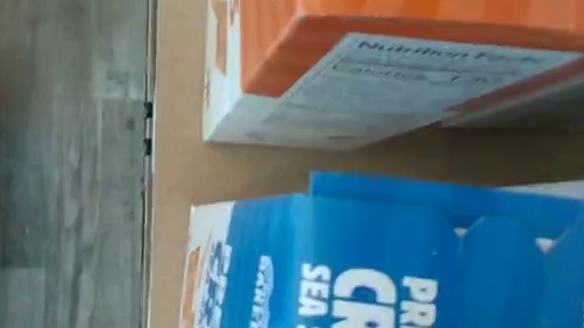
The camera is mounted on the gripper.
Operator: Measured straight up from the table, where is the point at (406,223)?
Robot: 21.2 centimetres
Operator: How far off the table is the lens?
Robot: 33.1 centimetres
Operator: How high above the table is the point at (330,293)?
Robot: 21.3 centimetres
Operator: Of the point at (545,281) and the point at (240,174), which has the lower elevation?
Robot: The point at (240,174)
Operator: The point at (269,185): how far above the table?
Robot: 0.0 centimetres
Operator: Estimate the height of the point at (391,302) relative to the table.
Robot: 21.3 centimetres
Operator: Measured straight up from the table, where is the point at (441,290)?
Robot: 21.2 centimetres
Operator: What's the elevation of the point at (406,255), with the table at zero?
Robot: 21.3 centimetres
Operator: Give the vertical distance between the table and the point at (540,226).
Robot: 21.0 centimetres
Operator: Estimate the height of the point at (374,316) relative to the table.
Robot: 21.3 centimetres
